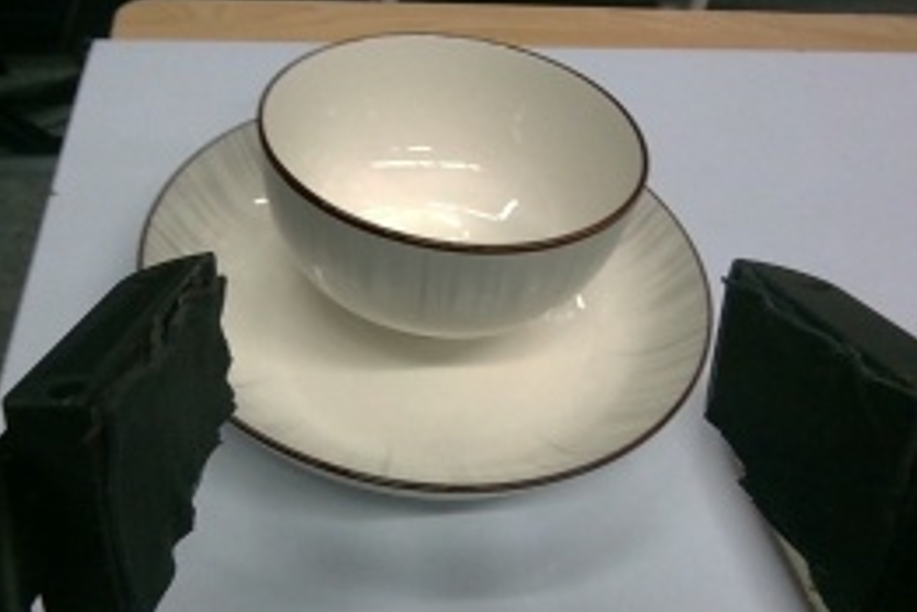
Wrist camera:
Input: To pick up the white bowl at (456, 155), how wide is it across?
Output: That'd be about 10.9 cm.
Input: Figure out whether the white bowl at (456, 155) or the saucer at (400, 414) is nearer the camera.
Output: That would be the saucer.
